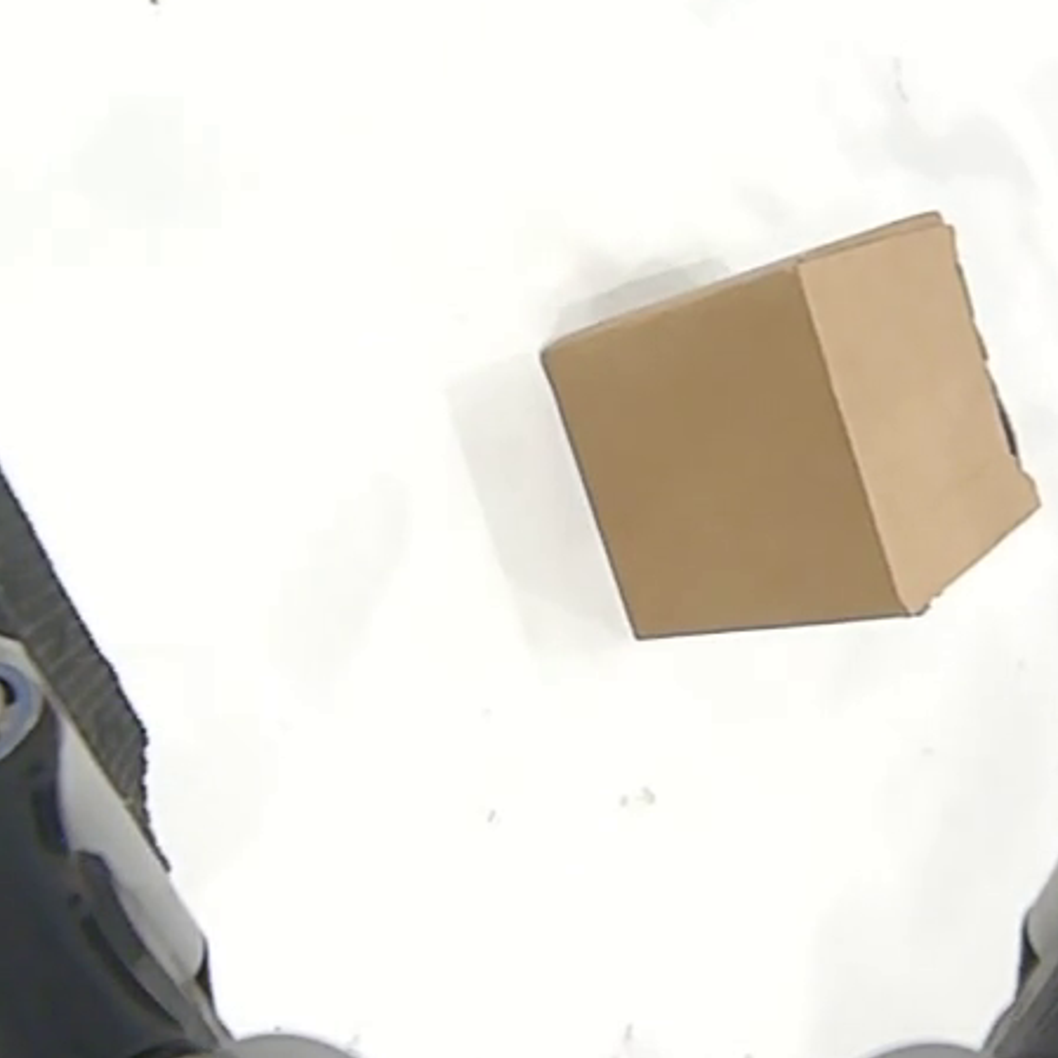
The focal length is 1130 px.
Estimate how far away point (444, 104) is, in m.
0.29
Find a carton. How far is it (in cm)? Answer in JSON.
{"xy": [778, 460], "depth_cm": 26.5}
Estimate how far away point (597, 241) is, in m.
0.32
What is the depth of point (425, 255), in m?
0.27
